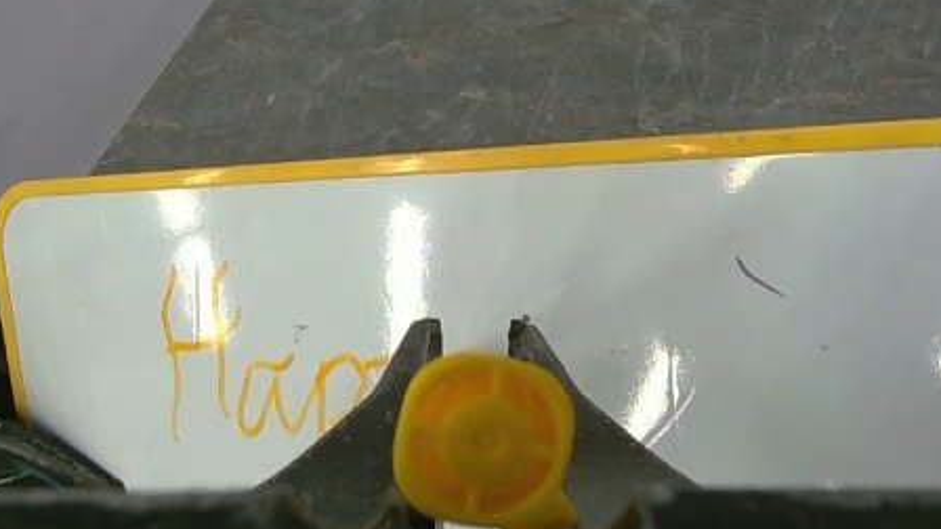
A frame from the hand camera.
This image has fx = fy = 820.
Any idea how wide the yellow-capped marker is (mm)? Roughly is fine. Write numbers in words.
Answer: seventeen millimetres
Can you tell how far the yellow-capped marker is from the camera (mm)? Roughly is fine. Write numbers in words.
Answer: seventy-eight millimetres
